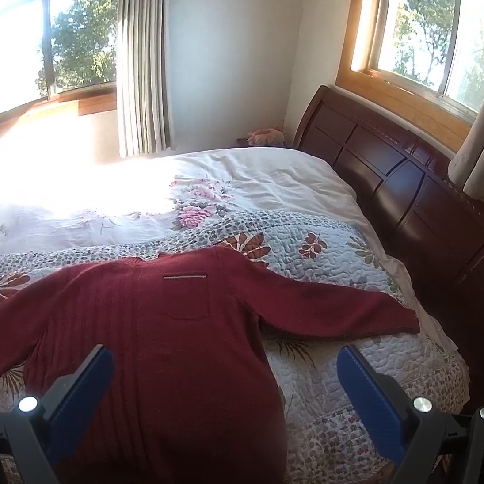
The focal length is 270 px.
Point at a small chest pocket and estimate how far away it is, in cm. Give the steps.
Position in the image: (186, 293)
Edges: (163, 298), (209, 295)
Apparent size = sqrt((209 - 163)**2 + (298 - 295)**2) = 46 px
Real size ~ 8.7 cm
Depth = focal length * real size / apparent size = 270 * 8.7 / 46 = 51.1 cm
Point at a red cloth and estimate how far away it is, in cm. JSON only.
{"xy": [186, 424], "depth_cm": 35.9}
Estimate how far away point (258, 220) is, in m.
0.712
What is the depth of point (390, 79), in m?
0.925
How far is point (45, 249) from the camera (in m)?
0.899
